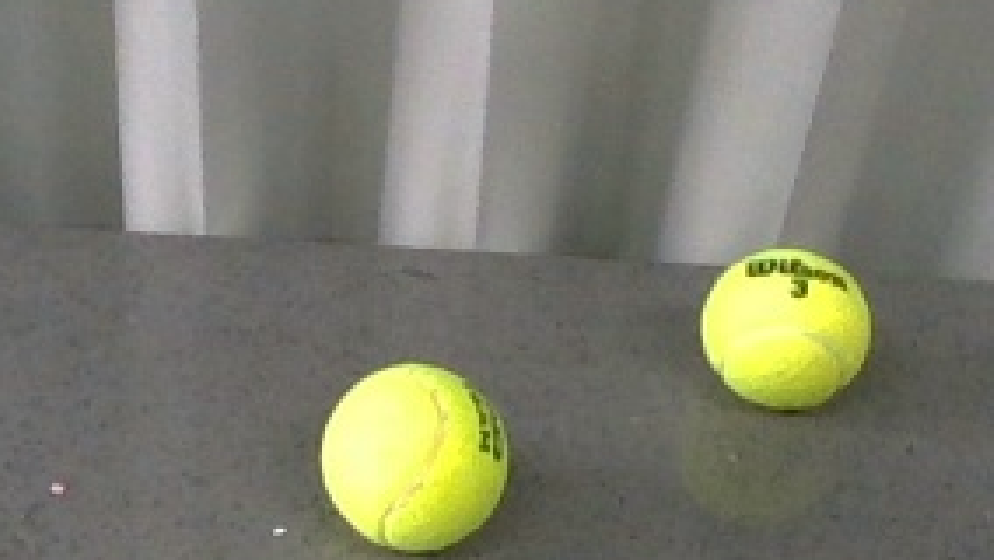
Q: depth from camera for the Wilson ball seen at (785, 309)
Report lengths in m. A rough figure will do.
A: 0.58
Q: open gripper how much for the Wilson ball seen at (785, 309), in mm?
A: 68
